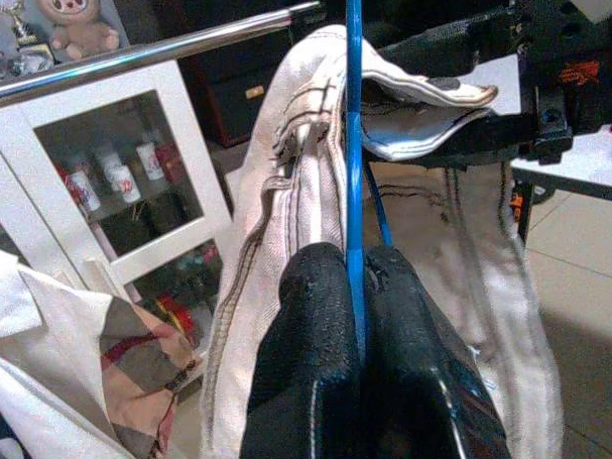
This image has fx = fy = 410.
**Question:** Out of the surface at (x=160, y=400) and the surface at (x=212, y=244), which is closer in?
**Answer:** the surface at (x=160, y=400)

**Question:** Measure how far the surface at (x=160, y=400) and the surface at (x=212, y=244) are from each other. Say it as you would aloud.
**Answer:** sixty centimetres

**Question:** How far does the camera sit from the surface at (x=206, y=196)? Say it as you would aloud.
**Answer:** ninety-five centimetres

